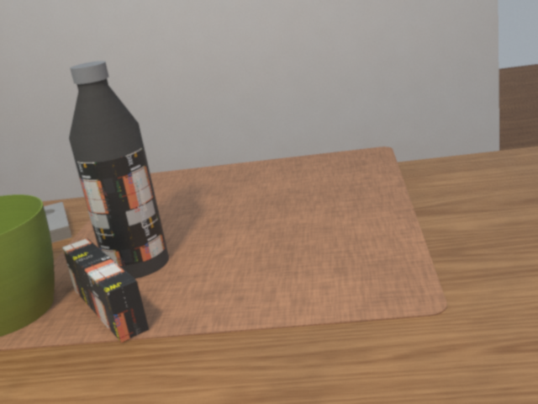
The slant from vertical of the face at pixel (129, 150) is 0°.
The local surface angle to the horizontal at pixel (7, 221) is 85°.
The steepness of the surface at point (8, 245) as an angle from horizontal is 88°.
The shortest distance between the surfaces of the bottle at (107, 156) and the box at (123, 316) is 0.4 inches.
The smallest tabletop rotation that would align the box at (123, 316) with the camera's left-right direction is 56°.
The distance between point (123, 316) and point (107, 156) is 5.5 inches.
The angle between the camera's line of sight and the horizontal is 21°.
